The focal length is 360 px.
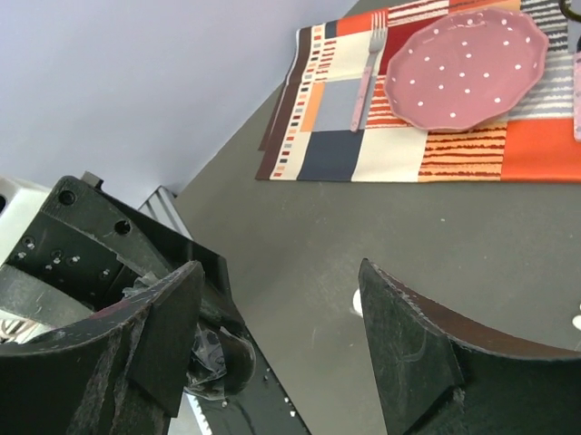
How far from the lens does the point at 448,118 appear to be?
1.503 ft

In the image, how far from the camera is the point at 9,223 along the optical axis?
0.186m

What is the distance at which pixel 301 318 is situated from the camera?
0.468 m

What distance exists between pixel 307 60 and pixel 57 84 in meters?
0.409

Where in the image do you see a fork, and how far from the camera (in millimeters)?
(367, 68), 570 millimeters

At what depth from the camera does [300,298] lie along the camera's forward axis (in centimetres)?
48.0

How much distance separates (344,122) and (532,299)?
34.6cm

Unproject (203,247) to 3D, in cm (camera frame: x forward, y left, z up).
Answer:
(22.0, 5.4, -1.7)

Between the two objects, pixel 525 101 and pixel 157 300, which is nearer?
pixel 157 300

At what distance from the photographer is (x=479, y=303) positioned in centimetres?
37.4

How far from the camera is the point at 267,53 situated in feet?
2.217

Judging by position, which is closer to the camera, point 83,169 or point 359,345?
point 359,345

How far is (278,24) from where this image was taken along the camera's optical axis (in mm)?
653

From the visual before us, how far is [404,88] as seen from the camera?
0.510 meters

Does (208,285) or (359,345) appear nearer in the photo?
(208,285)

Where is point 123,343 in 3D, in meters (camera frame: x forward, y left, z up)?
(0.076, 0.036, -0.027)

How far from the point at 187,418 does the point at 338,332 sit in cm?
25.0

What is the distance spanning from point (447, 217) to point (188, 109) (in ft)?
1.605
